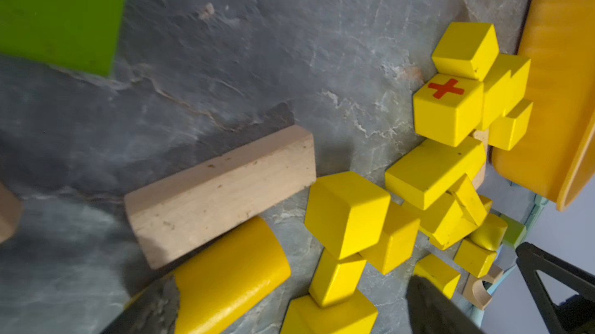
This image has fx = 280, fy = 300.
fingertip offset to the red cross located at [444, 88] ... Right: 9.8 cm; up: 3.6 cm; forward: 10.2 cm.
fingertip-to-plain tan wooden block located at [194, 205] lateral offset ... Left: 3.2 cm.
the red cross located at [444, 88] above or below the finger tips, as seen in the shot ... Above.
